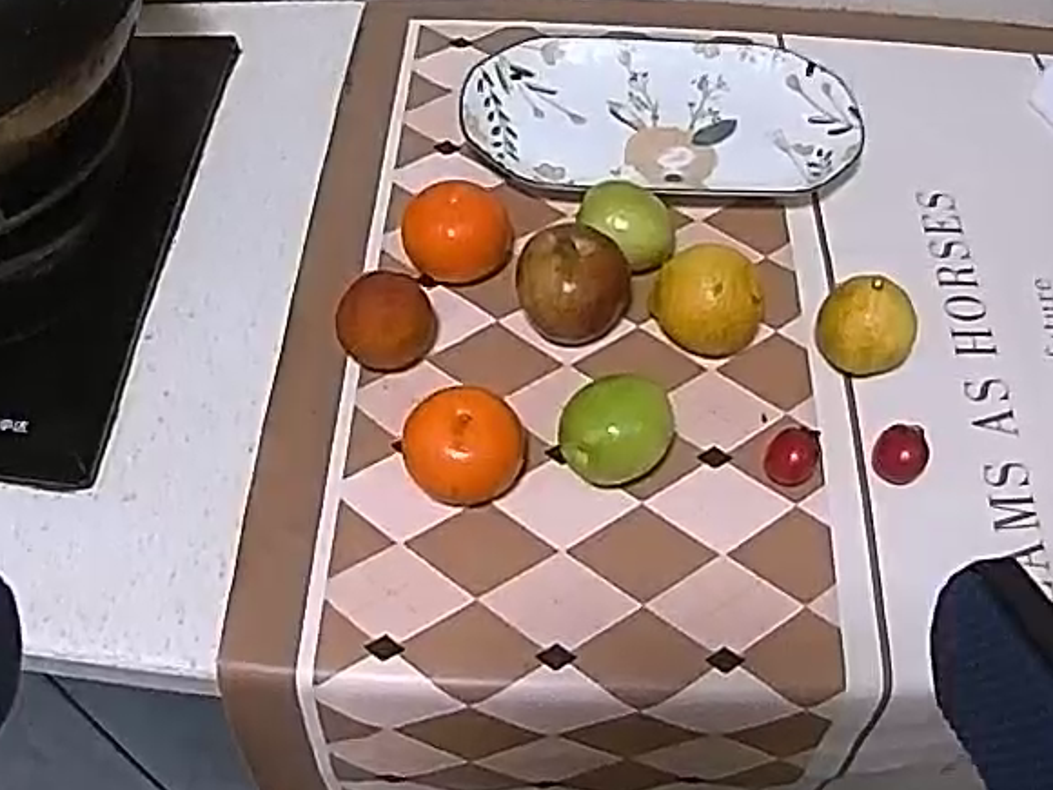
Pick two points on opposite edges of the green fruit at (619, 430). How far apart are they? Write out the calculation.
Actual span ≈ 5.9 cm
Edge pixels: (558, 430), (672, 430)
Span in pixels = 672 − 558 = 114 px
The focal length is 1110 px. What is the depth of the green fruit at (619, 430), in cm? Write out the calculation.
Depth = focal length × actual span / span in pixels = 1110 × 5.9 / 114 = 57.4 cm
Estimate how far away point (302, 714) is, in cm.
51.2
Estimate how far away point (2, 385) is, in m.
0.612
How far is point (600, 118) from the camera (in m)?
0.758
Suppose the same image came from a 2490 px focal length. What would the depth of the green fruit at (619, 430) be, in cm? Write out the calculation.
Depth = focal length × actual span / span in pixels = 2490 × 5.9 / 114 = 128.9 cm
